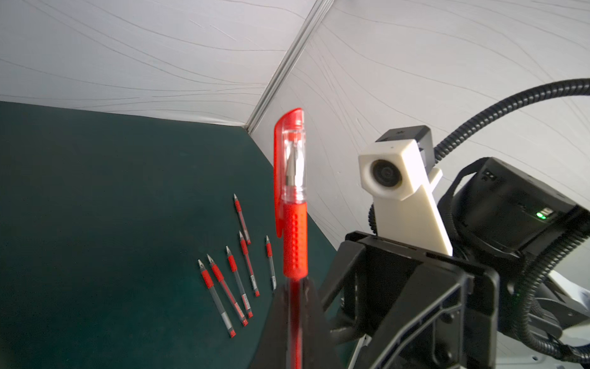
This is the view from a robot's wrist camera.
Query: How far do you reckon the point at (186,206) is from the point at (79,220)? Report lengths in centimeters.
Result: 16.4 cm
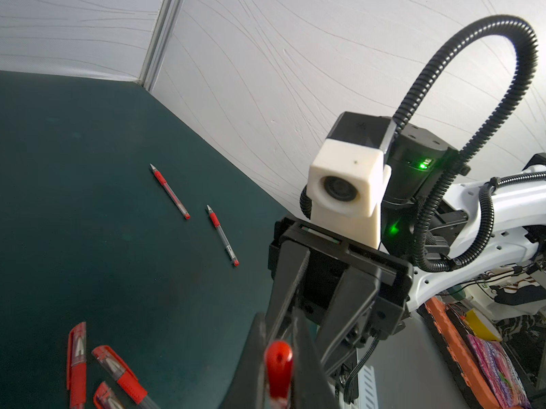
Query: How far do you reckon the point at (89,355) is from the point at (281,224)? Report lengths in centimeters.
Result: 21.7 cm
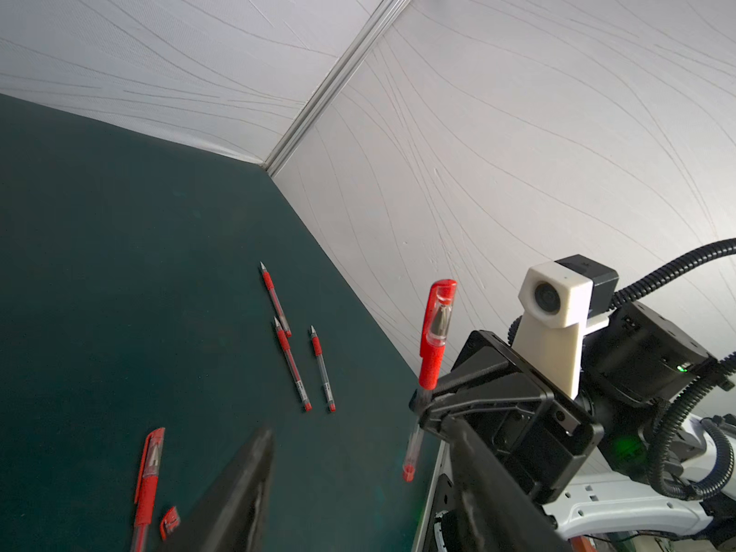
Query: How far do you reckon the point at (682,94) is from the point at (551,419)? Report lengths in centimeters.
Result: 60.8 cm
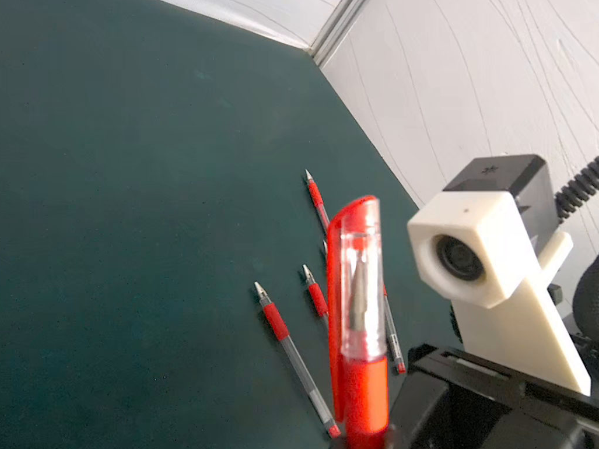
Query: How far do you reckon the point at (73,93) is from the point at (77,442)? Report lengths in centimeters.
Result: 26.2 cm
